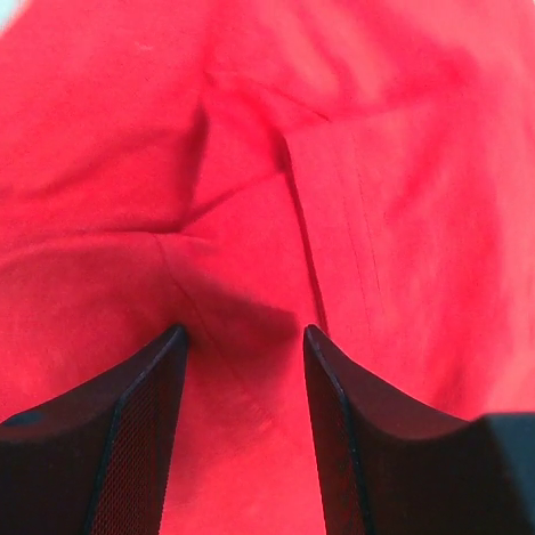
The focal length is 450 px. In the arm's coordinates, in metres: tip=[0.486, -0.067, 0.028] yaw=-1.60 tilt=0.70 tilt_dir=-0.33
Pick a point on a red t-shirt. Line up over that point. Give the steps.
Red t-shirt: at (390, 173)
Going straight down, the gripper lands at: (239, 332)
Error right in the image ≈ 0.056 m
Error up in the image ≈ 0.053 m
Image right, in the arm's axes = (cos(yaw), sin(yaw)) = (cos(-1.60), sin(-1.60)) = (-0.029, -1.000)
Image up, in the arm's axes = (-sin(yaw), cos(yaw)) = (1.000, -0.029)
Move = error right × image right + error up × image up = 0.056 × (-0.029, -1.000) + 0.053 × (1.000, -0.029) = (0.051, -0.058) m
Target = tip + move = (0.486, -0.067) + (0.051, -0.058) = (0.537, -0.125) m
Distance to move = √(0.051² + (-0.058)²) = 0.077 m
Lined up before moving (within 0.02 m)? 0.077 ≥ 0.02, so no
